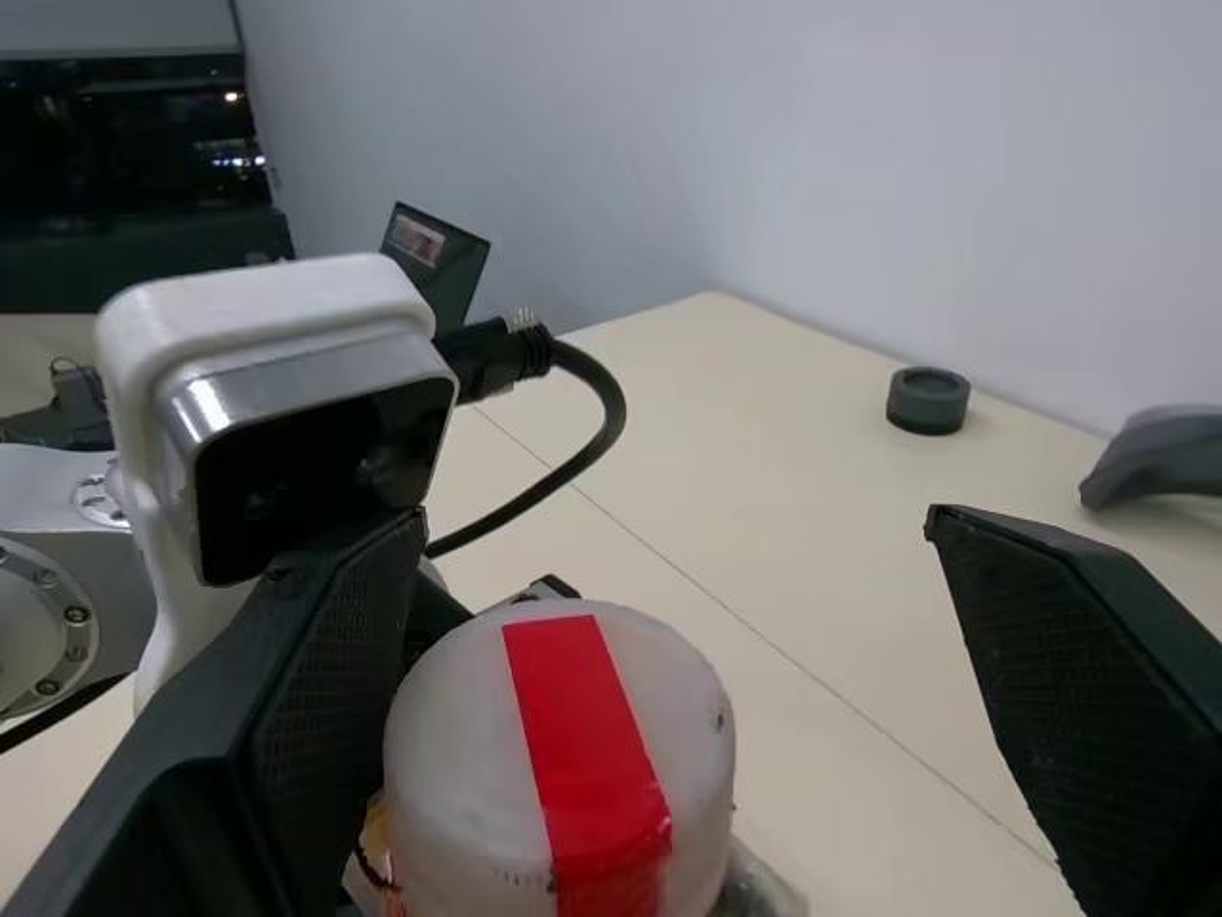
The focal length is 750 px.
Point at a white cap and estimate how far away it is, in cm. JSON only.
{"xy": [478, 778], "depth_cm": 8.0}
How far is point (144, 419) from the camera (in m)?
0.098
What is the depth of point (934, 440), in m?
0.538
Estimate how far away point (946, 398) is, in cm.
52.7
